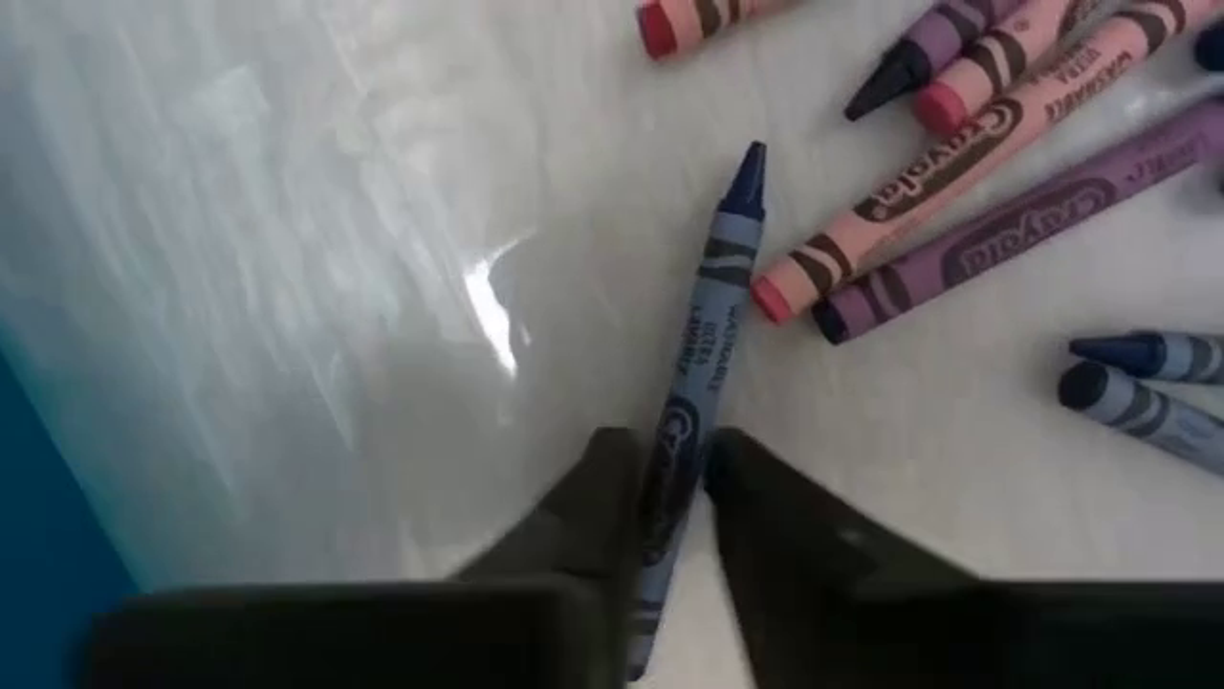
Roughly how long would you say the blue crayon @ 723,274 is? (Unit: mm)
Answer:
~74 millimeters
